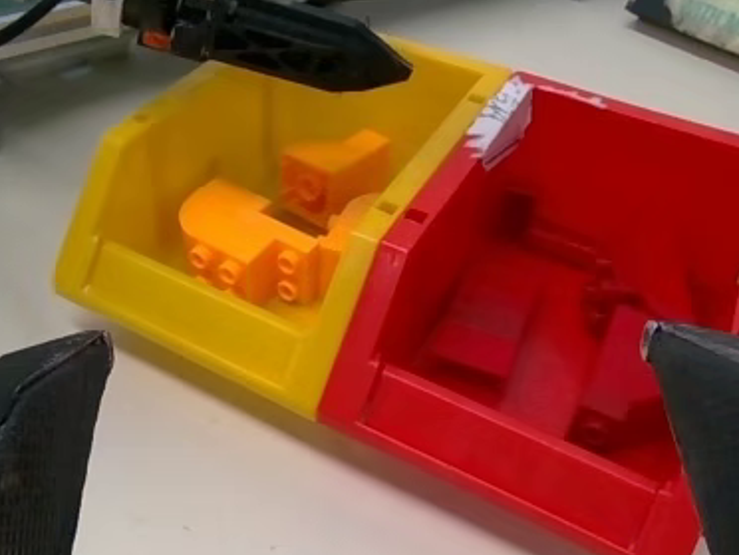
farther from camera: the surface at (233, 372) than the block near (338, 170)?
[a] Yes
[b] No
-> b
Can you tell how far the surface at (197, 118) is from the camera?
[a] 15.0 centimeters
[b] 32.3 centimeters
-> b
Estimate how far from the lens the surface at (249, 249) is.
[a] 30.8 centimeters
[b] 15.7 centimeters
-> a
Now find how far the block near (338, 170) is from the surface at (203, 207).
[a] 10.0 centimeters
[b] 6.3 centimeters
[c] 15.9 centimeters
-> b
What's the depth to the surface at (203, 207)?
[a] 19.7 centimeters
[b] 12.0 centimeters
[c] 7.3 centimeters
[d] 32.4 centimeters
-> d
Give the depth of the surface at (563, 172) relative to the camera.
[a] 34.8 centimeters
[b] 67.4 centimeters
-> a
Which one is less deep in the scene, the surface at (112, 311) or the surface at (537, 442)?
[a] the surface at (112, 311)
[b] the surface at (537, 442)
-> b
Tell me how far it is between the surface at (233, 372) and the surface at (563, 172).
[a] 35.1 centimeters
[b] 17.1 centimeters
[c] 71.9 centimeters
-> b
